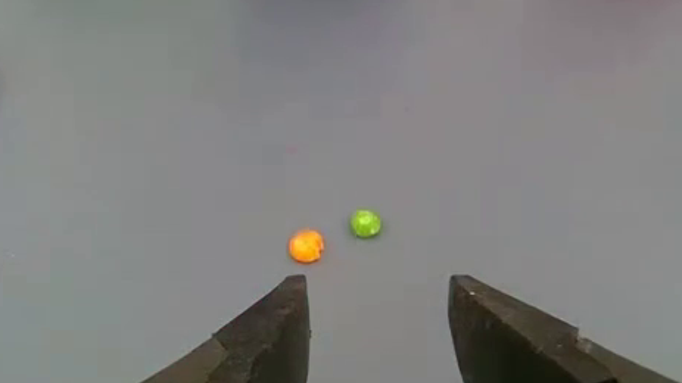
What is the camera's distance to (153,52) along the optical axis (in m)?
0.310

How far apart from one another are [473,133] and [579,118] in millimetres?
71

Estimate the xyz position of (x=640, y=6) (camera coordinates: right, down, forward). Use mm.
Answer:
(232, -143, 380)

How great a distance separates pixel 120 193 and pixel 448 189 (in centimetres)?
16.9

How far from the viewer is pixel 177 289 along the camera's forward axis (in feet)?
0.684

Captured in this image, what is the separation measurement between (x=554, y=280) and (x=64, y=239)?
232mm

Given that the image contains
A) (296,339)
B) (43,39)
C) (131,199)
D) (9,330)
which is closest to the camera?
(296,339)

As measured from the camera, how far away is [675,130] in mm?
294

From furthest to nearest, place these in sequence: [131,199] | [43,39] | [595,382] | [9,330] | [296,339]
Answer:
[43,39] → [131,199] → [9,330] → [296,339] → [595,382]

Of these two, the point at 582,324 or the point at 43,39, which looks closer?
the point at 582,324

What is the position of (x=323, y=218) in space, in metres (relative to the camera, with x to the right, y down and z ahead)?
(-0.009, 0.014, 0.237)

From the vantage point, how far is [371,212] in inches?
9.51

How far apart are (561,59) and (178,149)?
10.15 inches

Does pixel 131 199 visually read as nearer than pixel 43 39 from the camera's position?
Yes

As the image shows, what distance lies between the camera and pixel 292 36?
32.9 cm

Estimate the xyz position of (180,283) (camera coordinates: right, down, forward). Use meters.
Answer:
(-0.072, 0.041, 0.210)

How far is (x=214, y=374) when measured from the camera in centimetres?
6.2

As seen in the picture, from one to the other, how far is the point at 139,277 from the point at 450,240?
0.480 ft

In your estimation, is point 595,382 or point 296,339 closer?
point 595,382

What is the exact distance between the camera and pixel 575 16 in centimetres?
36.5

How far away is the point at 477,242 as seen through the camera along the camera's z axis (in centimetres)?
23.4

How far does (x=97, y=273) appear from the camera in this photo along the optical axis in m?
0.211

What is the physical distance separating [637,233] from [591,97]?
103mm
